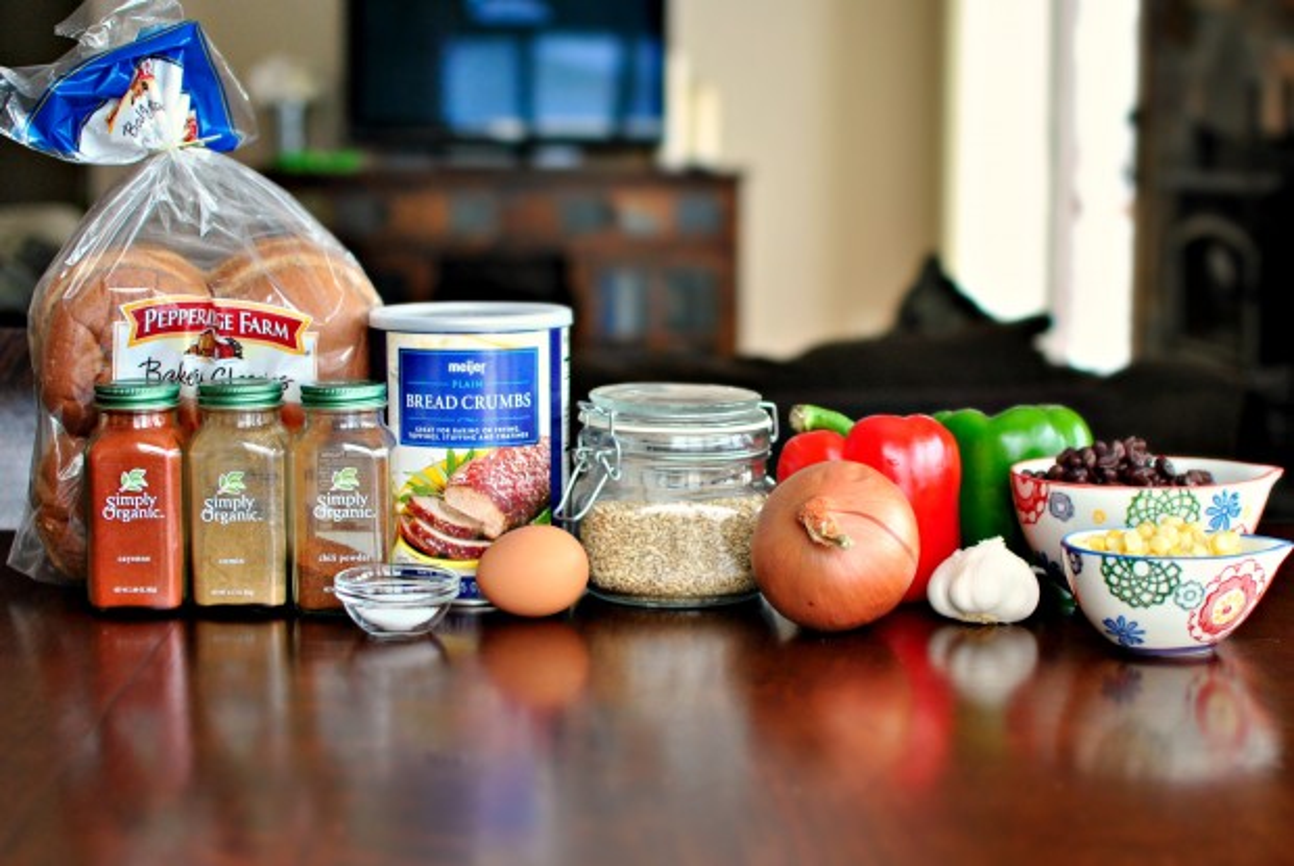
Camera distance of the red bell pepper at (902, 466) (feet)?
4.7 feet

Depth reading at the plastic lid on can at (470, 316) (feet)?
4.7 feet

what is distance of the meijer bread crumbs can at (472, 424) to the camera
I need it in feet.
4.5 feet

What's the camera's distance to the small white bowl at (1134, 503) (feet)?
4.5 feet

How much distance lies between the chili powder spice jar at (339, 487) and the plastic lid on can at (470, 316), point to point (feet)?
0.4 feet

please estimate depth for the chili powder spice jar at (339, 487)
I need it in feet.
4.5 feet

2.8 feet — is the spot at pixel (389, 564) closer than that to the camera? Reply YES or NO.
NO

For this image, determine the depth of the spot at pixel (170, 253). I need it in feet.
4.7 feet

